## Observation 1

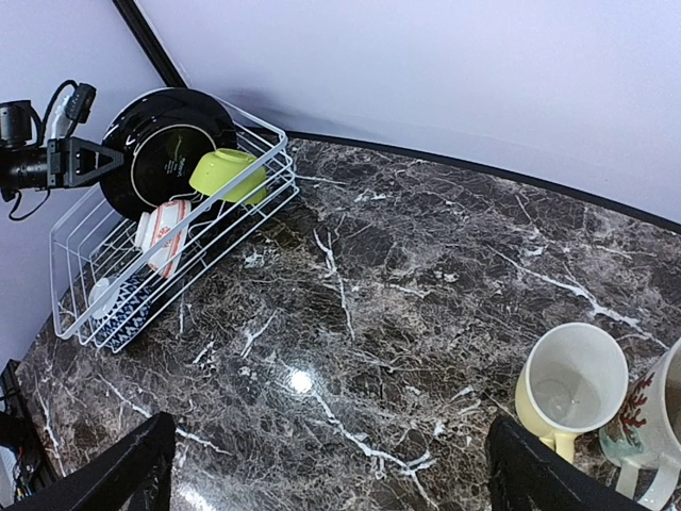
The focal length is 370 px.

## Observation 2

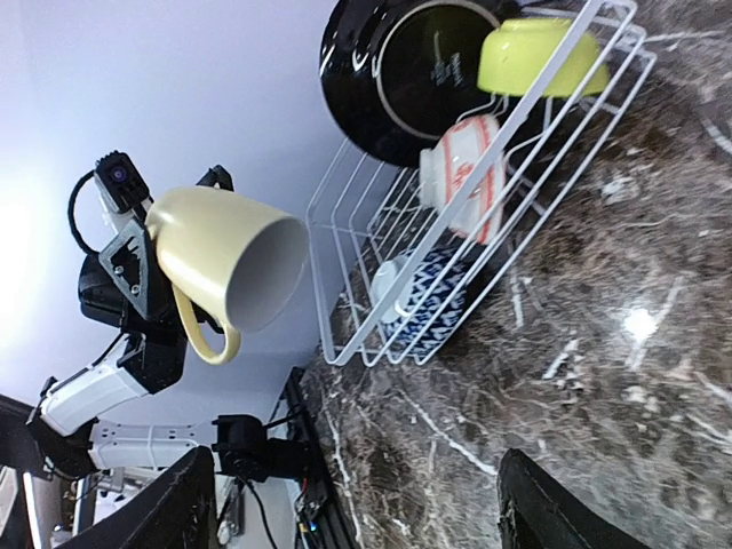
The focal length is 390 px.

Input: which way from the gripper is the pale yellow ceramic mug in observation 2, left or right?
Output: Left.
